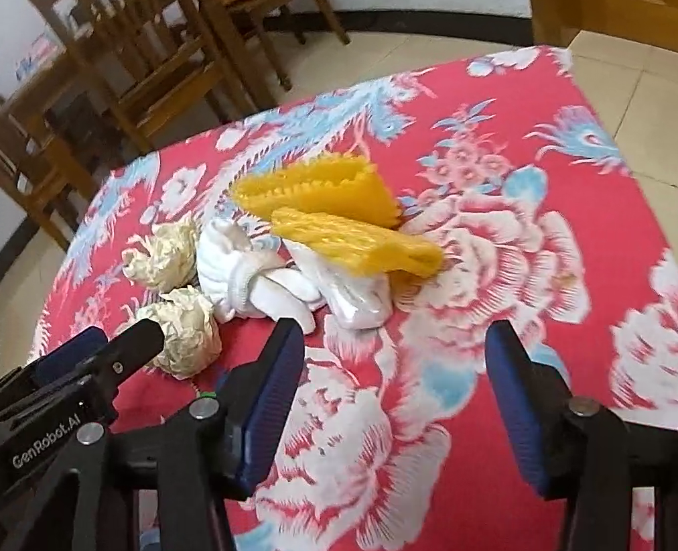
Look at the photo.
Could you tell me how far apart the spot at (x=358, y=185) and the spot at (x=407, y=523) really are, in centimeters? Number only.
16.4
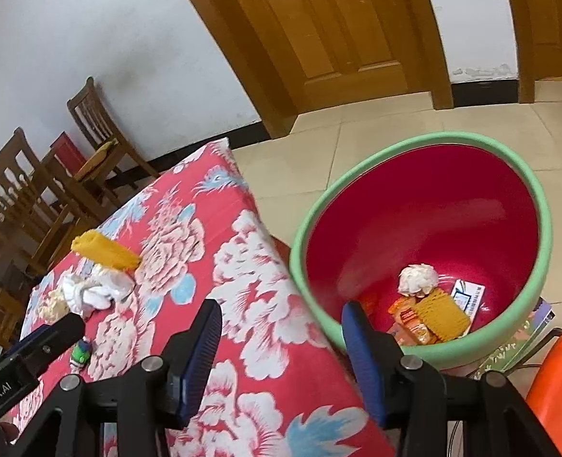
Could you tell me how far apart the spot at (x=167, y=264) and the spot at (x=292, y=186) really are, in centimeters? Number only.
98.2
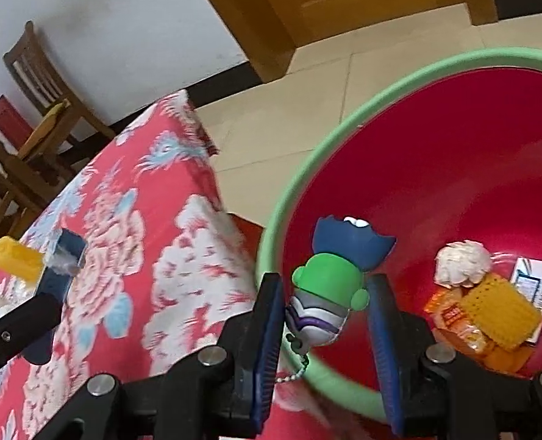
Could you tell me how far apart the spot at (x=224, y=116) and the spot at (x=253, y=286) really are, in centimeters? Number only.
143.5
